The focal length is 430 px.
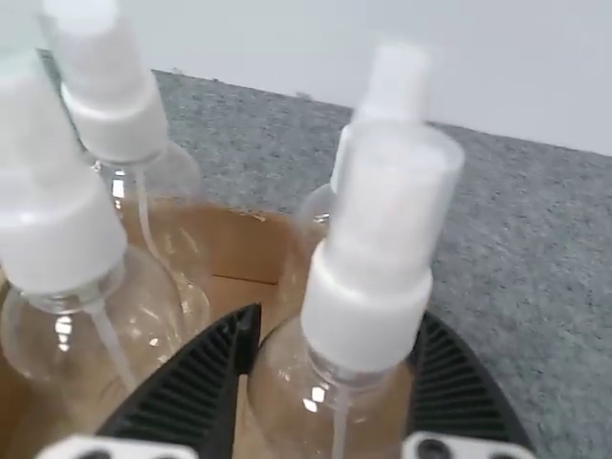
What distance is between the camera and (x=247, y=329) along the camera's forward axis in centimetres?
12.7

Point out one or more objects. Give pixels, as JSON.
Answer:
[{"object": "topped bottle", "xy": [368, 278]}]

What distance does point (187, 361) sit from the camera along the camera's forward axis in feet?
0.357

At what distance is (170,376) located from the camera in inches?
4.06

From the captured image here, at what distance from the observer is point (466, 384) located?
10.1cm

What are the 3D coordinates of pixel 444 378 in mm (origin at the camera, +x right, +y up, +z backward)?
(30, -35, -102)

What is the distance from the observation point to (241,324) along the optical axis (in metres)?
0.128

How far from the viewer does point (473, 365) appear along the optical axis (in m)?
0.107

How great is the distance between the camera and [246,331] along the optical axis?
0.126 m

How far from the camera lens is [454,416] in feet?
0.297

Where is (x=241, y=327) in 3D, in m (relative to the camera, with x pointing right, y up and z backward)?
(-0.021, -0.028, -0.126)
